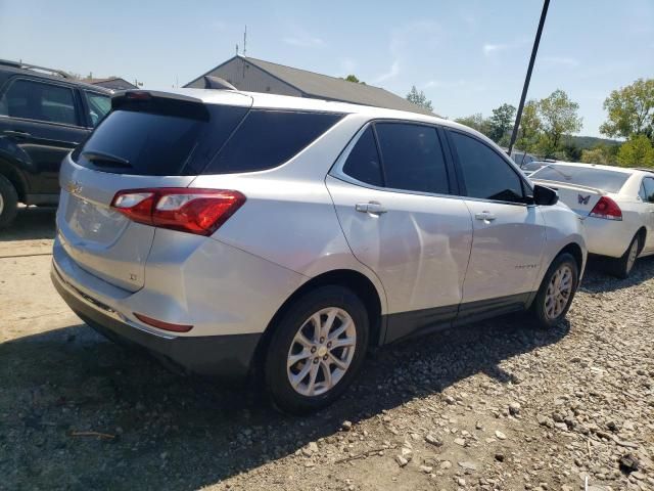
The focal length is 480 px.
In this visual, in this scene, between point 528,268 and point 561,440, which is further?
point 528,268

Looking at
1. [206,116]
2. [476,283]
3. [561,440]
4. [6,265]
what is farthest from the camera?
[6,265]

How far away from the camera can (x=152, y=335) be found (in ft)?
7.32

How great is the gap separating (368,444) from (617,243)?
565 cm

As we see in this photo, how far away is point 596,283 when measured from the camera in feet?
22.3

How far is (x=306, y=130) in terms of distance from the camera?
2.67 m

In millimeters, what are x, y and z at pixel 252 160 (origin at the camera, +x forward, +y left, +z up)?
(2414, 369, 425)

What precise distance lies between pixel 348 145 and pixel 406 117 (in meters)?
0.70

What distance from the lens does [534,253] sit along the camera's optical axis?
4.14m

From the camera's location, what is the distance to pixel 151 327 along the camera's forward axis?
2240 mm

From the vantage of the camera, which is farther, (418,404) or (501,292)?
(501,292)

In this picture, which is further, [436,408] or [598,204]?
[598,204]

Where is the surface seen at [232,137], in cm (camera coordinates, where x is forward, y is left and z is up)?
(238, 47, 53)

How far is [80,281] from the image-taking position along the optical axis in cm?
256

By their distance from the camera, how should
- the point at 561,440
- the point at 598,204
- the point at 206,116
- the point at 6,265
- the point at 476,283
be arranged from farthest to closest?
the point at 598,204
the point at 6,265
the point at 476,283
the point at 561,440
the point at 206,116

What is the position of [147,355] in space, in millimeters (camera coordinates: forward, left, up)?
(2361, 874, -535)

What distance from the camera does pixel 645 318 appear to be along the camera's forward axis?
550cm

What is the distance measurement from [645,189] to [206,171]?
7472 mm

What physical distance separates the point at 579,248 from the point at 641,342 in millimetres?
1099

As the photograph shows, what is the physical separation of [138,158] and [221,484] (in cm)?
162

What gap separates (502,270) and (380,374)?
4.25 feet

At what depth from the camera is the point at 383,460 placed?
8.36 feet

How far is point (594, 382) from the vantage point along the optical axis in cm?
375
